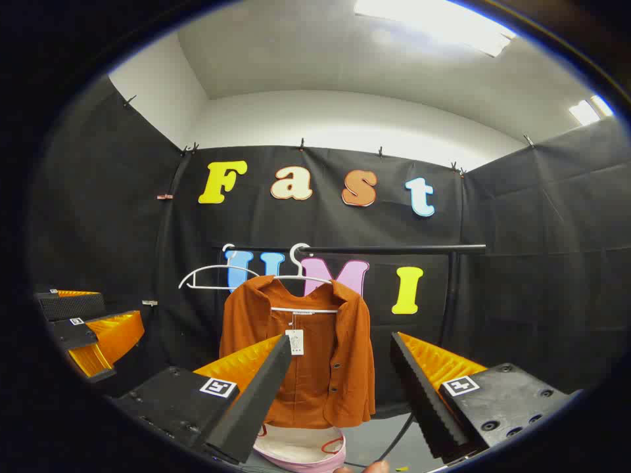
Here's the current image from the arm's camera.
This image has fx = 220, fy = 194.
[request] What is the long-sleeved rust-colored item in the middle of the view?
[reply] A jacket or cardigan
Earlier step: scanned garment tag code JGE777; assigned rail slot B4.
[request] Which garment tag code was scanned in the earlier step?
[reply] The scanned garment tag code was JGE777.
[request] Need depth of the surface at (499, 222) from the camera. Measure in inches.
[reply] about 34.0 inches
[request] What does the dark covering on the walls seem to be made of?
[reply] Black fabric
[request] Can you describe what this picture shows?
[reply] A wide-angle view between two gripper jaws shows a rust-colored garment and white hangers on a black rail, with colorful letters on a black-draped wall behind them.
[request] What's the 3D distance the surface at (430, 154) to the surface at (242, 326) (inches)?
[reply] about 73.1 inches
